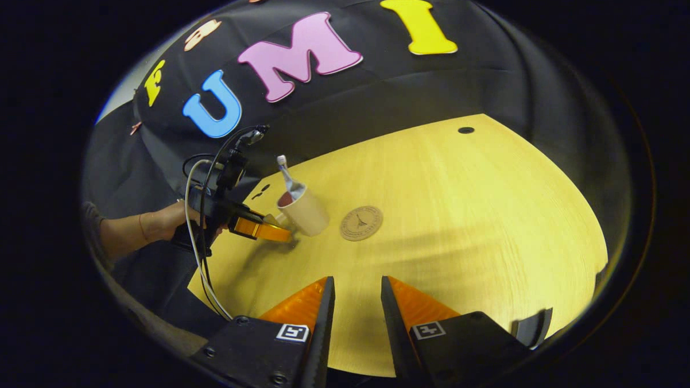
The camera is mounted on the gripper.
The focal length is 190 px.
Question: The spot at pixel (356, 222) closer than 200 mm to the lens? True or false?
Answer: false

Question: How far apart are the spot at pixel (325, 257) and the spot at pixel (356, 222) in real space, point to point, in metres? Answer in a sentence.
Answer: The distance separating the spot at pixel (325, 257) and the spot at pixel (356, 222) is roughly 0.096 m.

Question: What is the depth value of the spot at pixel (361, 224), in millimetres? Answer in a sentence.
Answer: In camera coordinates, the spot at pixel (361, 224) has a depth of 340 mm.

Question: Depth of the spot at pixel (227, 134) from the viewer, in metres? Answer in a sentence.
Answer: Along the camera's viewing axis, the spot at pixel (227, 134) is 0.654 m out.

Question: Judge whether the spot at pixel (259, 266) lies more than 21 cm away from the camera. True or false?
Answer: true

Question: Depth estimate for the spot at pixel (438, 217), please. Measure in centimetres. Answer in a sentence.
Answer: The spot at pixel (438, 217) lies at roughly 26.6 cm from the camera.

